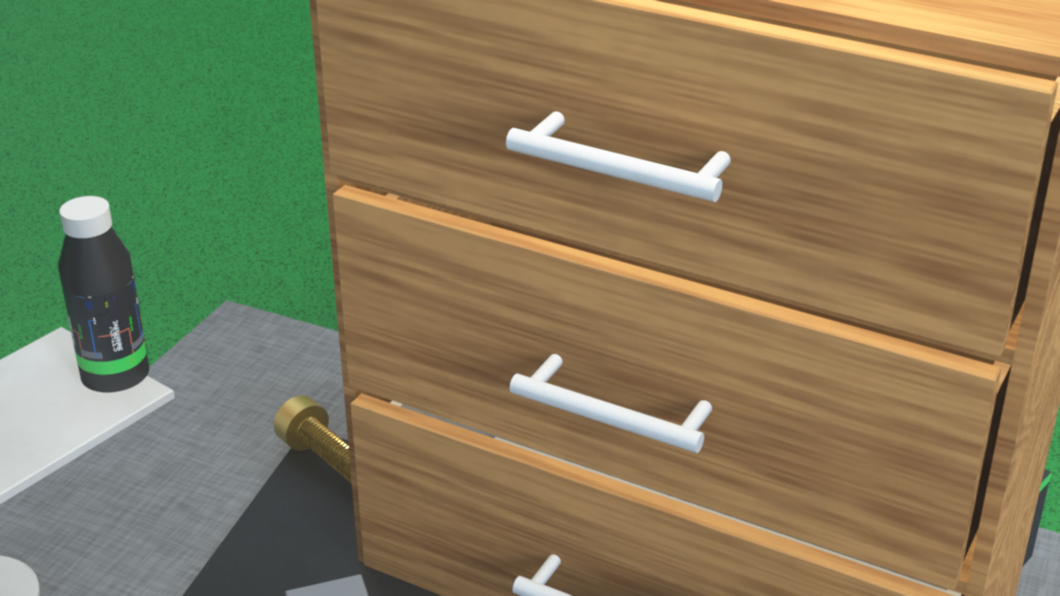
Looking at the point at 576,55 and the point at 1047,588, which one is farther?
the point at 1047,588

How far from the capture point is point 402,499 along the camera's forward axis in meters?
1.001

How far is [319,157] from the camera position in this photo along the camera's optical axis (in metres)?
2.968

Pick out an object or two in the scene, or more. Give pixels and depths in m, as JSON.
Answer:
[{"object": "bottle", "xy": [101, 299], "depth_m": 0.993}]

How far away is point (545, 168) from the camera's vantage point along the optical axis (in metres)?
0.812

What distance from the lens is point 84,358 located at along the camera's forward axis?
3.349 ft

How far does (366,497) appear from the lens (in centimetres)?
101.8

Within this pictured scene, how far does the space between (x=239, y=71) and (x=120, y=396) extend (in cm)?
235.1

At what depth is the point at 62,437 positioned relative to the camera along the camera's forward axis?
3.257 ft

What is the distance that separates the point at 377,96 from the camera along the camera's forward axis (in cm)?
84.4

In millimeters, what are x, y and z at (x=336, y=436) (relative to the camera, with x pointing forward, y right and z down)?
(1147, -142, 102)

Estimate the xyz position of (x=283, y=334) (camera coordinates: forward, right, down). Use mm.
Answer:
(1309, -206, 30)

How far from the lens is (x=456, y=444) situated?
3.119ft

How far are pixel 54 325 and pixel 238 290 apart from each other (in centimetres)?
29.8

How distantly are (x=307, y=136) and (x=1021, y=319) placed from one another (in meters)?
2.425

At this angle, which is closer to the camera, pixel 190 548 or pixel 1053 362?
pixel 1053 362

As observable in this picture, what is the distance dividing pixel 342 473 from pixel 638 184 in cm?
42.7
